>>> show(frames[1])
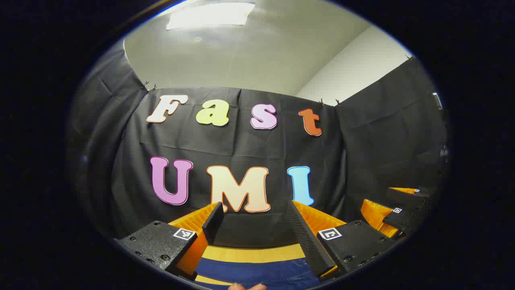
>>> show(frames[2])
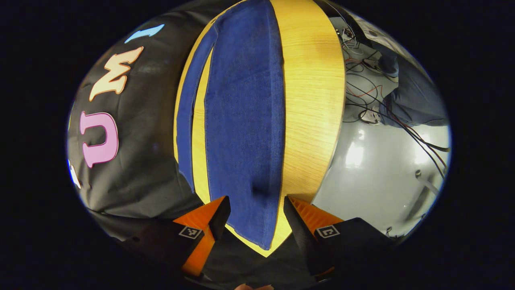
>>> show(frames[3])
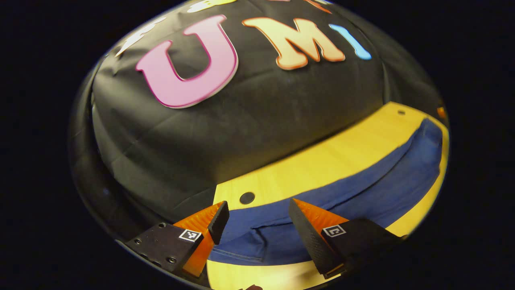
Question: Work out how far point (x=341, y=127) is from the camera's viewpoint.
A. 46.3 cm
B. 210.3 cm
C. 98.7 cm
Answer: A

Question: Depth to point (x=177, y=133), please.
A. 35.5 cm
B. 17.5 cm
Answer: A

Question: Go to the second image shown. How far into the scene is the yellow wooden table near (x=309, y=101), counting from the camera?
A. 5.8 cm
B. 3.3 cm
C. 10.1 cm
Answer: C

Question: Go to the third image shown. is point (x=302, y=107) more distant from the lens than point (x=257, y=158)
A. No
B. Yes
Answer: A

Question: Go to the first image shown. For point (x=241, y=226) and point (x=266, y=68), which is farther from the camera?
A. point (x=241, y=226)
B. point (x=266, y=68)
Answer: B

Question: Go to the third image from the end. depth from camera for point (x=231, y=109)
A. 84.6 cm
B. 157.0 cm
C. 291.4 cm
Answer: A

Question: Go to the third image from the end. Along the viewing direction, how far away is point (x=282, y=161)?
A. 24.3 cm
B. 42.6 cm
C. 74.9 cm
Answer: C

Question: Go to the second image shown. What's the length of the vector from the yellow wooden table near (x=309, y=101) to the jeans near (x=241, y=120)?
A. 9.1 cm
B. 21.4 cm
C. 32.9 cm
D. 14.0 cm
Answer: A

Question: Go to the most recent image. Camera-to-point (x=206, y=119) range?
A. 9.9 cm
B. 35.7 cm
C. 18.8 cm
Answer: B

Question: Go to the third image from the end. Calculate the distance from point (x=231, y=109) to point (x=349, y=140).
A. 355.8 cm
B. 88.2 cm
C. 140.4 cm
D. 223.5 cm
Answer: B

